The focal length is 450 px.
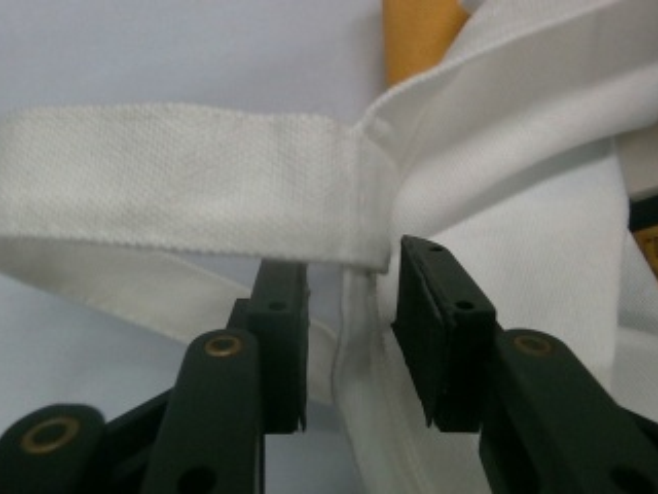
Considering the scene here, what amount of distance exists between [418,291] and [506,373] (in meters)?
0.026

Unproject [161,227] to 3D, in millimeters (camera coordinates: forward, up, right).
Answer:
(70, 3, -27)

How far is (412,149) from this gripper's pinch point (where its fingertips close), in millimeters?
42

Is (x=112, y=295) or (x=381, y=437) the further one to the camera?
(x=112, y=295)

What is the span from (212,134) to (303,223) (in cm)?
2.1

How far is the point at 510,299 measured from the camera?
13.2 centimetres

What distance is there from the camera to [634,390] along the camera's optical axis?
0.109 meters

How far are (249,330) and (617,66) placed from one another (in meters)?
0.133

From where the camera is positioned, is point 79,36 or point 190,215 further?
point 79,36

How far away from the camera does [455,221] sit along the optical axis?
147 millimetres

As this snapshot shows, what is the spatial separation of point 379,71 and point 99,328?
0.141 metres

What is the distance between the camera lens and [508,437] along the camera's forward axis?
68 millimetres

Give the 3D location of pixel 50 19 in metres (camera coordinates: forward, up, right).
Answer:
(0.161, 0.085, -0.104)

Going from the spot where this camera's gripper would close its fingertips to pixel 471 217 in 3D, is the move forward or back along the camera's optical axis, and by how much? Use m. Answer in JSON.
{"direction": "forward", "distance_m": 0.035}

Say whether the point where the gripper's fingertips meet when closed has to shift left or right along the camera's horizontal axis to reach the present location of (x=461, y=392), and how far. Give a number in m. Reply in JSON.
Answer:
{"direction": "right", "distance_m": 0.018}

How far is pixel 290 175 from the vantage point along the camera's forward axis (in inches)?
2.93

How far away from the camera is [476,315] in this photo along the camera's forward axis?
0.075 meters

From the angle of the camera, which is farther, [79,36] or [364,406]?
[79,36]

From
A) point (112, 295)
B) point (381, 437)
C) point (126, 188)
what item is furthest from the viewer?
point (112, 295)

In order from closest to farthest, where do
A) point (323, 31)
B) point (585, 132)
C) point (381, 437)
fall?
point (381, 437), point (585, 132), point (323, 31)

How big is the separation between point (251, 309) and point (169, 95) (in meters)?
0.117

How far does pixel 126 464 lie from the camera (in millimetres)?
60

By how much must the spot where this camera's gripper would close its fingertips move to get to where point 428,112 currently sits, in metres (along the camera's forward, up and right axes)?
(0.004, 0.043, 0.021)

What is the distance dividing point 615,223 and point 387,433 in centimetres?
9.2

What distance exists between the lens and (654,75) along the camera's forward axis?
0.139 metres

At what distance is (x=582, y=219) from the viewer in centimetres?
13.9

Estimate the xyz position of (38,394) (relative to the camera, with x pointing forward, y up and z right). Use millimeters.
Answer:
(131, -45, -89)
